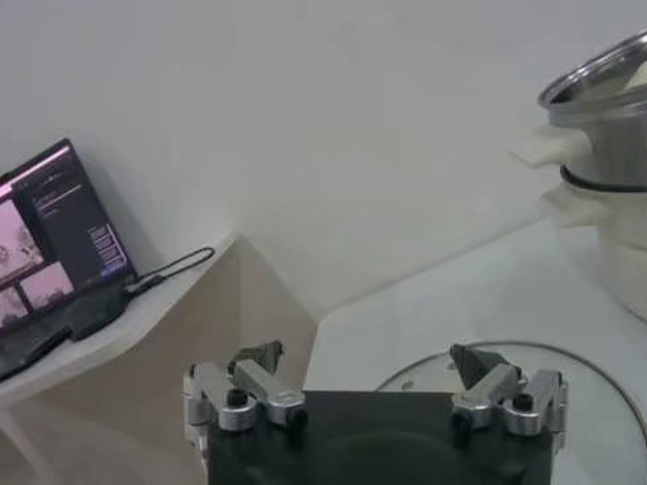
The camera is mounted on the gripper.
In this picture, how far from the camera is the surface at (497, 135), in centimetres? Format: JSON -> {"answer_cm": 64.7}
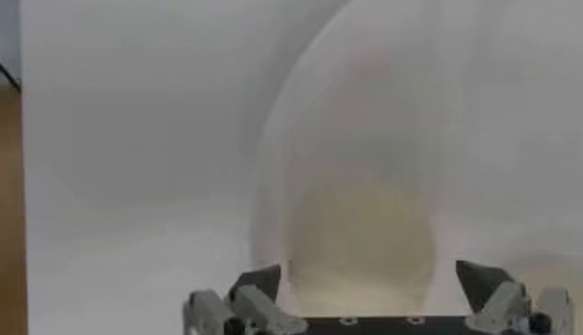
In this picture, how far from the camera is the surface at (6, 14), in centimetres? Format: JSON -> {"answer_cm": 77.4}
